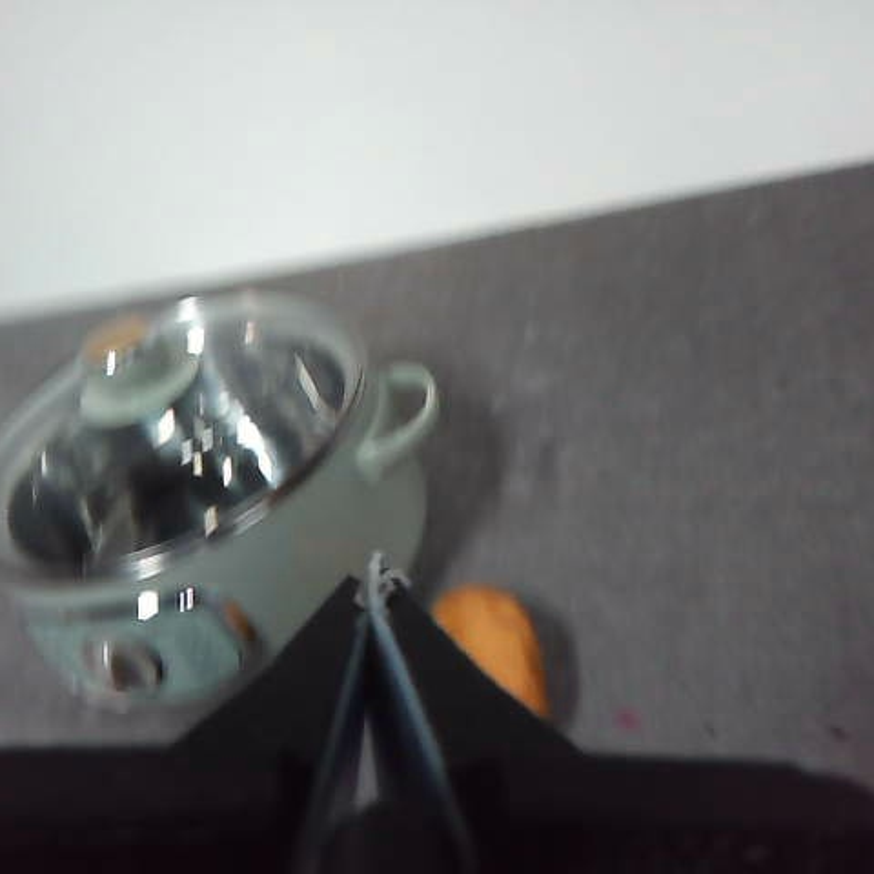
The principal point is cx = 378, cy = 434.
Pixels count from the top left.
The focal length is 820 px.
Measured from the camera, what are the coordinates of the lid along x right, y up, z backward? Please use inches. (-5.7, -0.3, -21.0)
